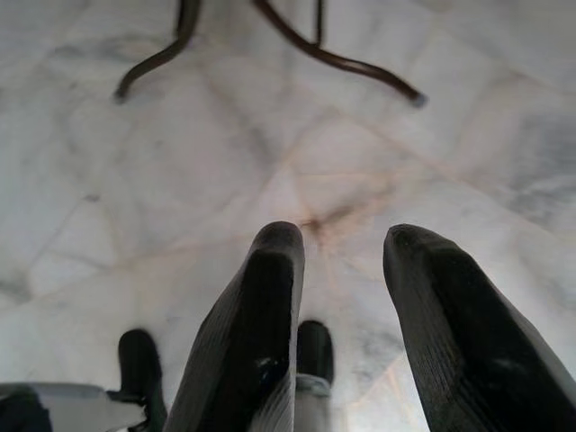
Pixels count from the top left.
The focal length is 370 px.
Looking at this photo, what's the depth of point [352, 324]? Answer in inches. 25.1
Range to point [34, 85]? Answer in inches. 34.3
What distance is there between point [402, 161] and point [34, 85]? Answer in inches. 34.6
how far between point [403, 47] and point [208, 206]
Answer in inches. 22.0
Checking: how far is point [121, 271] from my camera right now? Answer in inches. 28.4
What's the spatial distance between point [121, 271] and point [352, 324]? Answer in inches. 18.1
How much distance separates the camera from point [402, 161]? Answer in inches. 27.6
